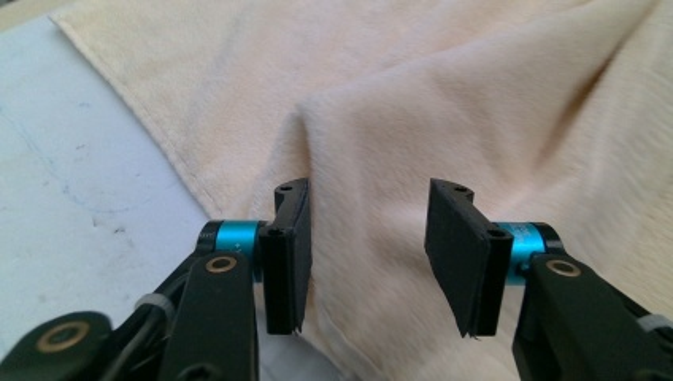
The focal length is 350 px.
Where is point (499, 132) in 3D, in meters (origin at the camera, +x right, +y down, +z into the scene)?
(0.083, -0.030, 0.175)

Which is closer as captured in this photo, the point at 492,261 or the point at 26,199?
the point at 492,261

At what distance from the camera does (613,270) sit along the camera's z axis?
14.9 cm

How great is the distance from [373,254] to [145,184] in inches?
5.15

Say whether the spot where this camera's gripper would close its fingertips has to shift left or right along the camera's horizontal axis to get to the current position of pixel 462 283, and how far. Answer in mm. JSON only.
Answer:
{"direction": "right", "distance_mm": 20}

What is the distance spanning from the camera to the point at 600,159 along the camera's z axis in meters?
0.160

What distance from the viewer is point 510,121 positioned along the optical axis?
175mm

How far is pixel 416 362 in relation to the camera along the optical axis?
0.119 metres

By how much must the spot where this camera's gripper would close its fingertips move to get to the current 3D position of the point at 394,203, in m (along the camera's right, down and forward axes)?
(0.016, -0.001, 0.041)

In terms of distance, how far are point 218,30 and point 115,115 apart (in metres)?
0.095

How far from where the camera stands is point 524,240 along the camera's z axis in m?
0.078

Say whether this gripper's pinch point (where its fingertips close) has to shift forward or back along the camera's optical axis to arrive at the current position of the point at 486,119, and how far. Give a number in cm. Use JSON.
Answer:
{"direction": "forward", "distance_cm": 6.1}

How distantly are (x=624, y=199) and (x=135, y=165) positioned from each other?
247 millimetres

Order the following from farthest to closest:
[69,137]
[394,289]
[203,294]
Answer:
[69,137]
[394,289]
[203,294]

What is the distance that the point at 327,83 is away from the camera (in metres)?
0.221

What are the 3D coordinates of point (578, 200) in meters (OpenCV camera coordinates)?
(0.106, 0.004, 0.150)

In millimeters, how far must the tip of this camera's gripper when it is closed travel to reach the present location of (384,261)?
32

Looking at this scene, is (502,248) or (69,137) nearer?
(502,248)

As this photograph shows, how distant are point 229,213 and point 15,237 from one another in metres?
0.106

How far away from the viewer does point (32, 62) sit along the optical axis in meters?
0.237

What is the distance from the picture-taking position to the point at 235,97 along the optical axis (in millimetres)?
217

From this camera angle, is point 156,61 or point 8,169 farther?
point 156,61

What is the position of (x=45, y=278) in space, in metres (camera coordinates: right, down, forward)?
(-0.136, 0.041, 0.160)

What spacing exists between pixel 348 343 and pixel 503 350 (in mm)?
54

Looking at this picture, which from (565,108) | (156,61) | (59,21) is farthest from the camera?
(59,21)

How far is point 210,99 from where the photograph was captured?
8.50 inches

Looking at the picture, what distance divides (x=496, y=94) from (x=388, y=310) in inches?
4.83
